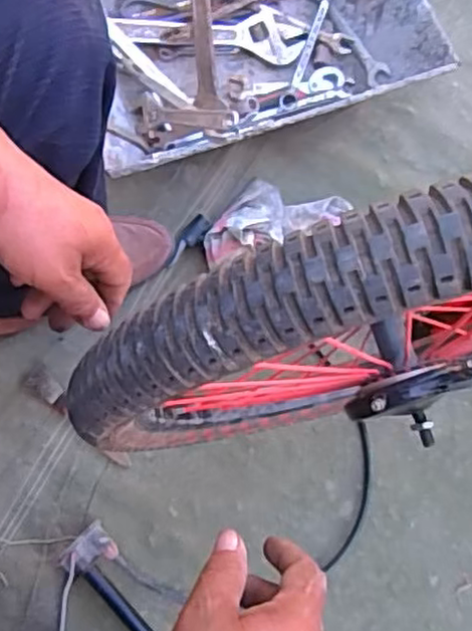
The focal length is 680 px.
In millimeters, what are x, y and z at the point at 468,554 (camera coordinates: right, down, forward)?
(263, 271, 821)

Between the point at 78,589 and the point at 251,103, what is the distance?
636 mm

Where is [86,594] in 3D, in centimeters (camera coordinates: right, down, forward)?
(-16.3, 30.0, 74.3)

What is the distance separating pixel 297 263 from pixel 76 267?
0.161m

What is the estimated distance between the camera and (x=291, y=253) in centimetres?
32.3

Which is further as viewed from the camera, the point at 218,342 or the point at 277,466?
the point at 277,466

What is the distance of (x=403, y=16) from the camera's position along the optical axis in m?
0.896

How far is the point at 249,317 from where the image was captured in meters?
0.326

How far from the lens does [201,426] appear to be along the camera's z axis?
0.660m

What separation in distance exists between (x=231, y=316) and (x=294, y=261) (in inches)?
1.57

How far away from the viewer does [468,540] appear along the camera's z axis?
2.712 feet

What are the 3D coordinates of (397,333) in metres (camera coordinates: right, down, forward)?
(0.122, 0.012, 0.538)

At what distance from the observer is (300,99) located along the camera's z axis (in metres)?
0.924

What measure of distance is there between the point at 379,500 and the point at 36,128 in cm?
59.1

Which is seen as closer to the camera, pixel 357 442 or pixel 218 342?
pixel 218 342

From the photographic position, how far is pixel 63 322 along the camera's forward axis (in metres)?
0.481

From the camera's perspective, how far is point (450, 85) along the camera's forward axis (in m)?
0.973

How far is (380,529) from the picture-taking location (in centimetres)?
81.1

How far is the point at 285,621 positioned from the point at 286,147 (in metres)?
0.692

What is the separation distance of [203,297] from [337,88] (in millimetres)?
685
